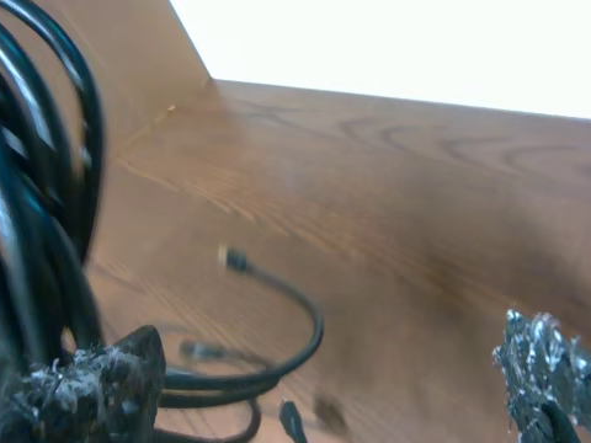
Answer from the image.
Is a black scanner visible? no
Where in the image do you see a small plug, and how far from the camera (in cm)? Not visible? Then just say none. [233, 257], 60.8 centimeters
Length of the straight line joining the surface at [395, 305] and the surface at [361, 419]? 13.0 centimeters
